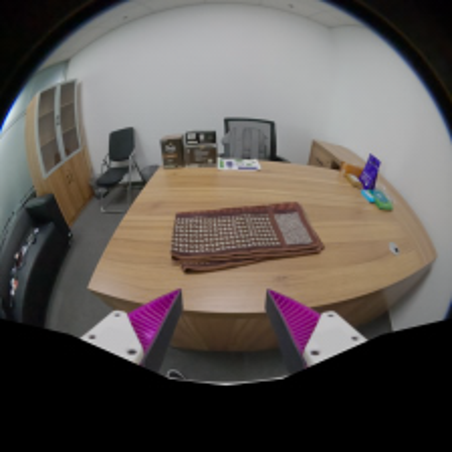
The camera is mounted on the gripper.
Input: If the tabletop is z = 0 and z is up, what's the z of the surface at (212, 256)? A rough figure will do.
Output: 2 centimeters
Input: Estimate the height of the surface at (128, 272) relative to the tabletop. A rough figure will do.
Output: 0 centimeters
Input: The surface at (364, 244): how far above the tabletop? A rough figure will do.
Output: 0 centimeters
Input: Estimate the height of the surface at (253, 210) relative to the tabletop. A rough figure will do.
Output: 2 centimeters
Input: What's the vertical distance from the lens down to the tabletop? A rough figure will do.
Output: 32 centimeters
